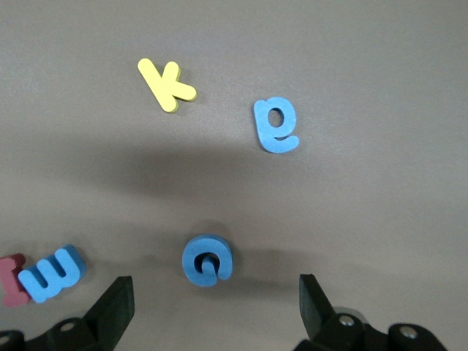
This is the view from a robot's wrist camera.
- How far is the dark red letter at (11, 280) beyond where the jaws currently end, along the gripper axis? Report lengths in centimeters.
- 1.4 centimeters
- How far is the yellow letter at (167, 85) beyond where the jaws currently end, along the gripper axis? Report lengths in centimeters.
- 1.3 centimeters
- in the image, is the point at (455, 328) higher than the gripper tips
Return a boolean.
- false
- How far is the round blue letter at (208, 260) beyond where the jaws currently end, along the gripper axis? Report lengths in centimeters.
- 1.5 centimeters
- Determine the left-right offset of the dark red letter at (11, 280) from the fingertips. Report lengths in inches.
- left 5.1 inches
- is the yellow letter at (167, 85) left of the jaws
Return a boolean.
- true
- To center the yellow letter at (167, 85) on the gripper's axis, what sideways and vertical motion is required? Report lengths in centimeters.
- left 2.9 centimeters, up 11.2 centimeters
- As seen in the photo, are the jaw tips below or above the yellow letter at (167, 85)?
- below
